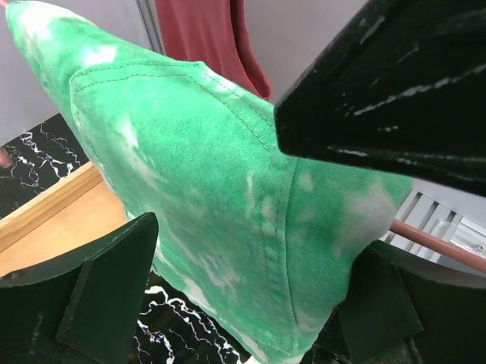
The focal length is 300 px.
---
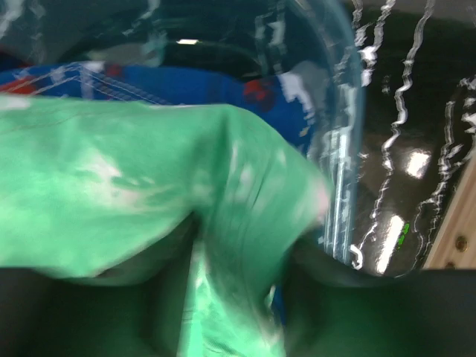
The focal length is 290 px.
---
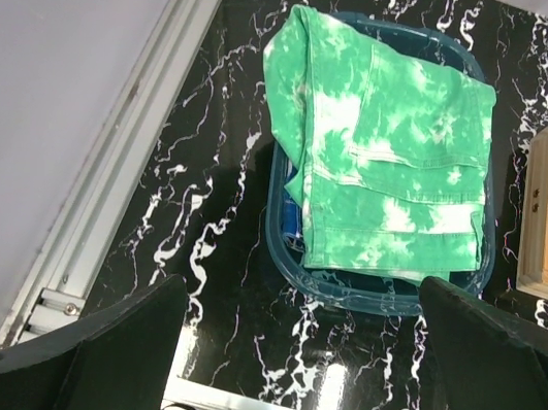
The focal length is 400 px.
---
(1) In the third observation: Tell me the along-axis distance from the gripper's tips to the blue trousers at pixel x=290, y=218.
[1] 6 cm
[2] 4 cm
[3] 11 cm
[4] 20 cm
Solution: 4
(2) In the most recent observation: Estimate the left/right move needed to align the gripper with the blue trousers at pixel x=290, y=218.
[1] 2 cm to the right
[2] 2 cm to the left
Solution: 2
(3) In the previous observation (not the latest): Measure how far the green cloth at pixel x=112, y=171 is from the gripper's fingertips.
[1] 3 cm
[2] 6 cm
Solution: 2
